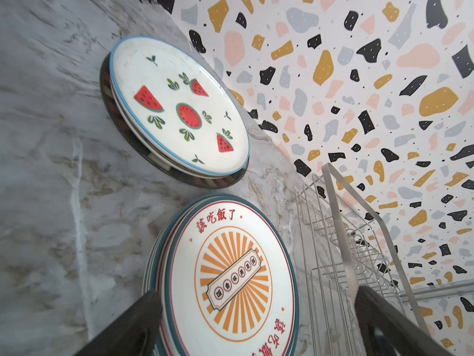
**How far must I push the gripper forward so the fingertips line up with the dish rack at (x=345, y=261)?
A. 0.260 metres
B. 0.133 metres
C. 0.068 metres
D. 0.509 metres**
B

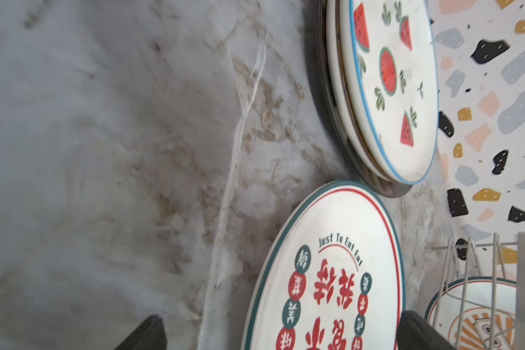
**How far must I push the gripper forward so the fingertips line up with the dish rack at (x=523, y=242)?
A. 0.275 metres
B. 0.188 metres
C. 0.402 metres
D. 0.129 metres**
B

